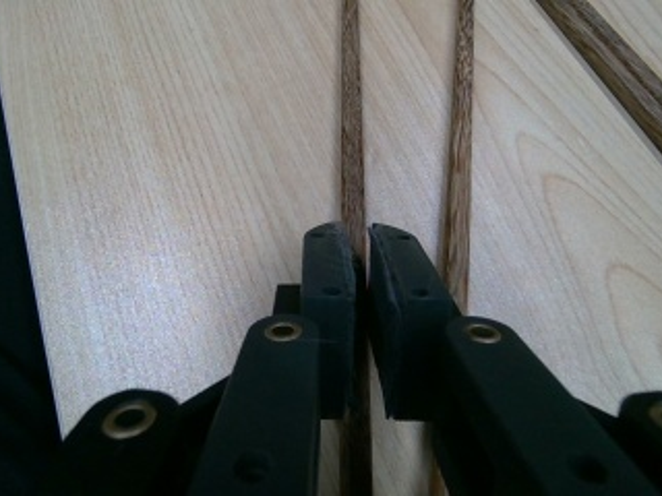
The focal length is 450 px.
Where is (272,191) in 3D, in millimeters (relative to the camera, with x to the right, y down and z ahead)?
(-16, -16, 123)

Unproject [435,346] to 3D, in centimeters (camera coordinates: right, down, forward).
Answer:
(1.8, 1.7, 7.6)

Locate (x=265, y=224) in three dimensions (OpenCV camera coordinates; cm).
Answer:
(-1.7, -0.6, 11.9)

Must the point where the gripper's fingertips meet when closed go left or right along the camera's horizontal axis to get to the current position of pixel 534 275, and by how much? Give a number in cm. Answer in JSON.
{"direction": "right", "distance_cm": 4.6}

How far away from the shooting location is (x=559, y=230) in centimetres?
12.2

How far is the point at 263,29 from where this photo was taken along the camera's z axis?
0.482ft

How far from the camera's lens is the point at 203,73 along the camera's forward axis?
139 mm

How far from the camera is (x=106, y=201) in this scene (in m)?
0.120

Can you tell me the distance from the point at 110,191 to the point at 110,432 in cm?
8.3

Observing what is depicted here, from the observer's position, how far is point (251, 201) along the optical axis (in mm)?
122

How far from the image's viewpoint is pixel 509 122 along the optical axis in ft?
0.447

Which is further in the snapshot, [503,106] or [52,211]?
[503,106]

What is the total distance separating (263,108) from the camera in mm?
134

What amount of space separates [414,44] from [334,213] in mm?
69

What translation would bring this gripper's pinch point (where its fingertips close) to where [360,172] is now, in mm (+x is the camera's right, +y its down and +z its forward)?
(2, -28, 14)

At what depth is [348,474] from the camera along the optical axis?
0.272 ft

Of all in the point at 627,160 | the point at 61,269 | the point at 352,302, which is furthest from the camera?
the point at 627,160

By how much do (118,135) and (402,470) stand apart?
115 millimetres

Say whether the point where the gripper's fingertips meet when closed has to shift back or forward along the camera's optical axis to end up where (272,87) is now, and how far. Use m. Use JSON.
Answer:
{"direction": "forward", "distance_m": 0.025}

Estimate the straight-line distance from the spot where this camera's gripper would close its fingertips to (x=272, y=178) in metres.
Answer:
0.036

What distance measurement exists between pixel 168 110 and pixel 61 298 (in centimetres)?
6.1

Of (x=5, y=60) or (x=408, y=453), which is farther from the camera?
(x=5, y=60)

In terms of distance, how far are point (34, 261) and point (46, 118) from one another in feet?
0.150

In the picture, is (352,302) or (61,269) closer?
(352,302)

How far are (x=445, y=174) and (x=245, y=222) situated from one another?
58 millimetres

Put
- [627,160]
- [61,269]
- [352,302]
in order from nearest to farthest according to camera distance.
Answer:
[352,302] < [61,269] < [627,160]

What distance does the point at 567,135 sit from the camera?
135mm
